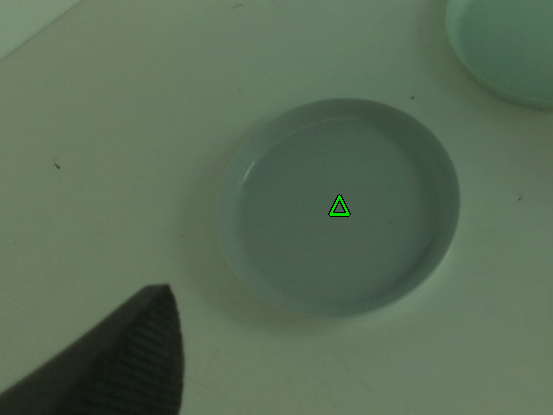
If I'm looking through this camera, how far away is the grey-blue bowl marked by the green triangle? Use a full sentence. The image puts the grey-blue bowl marked by the green triangle at a depth of 49.9 cm.
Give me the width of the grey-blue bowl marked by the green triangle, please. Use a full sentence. The grey-blue bowl marked by the green triangle is roughly 18.5 cm across.
